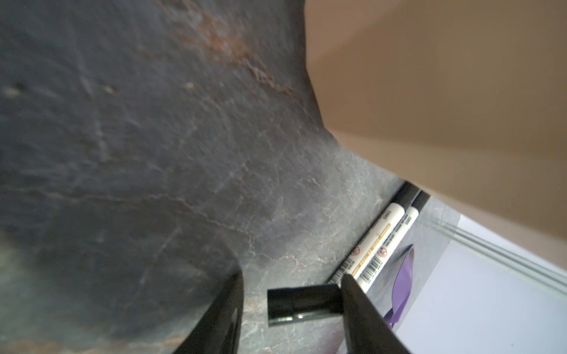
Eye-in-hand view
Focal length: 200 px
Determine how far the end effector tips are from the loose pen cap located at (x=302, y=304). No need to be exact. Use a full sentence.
Distance from the claw tips to the loose pen cap located at (x=302, y=304) is estimated at 0.01 m.
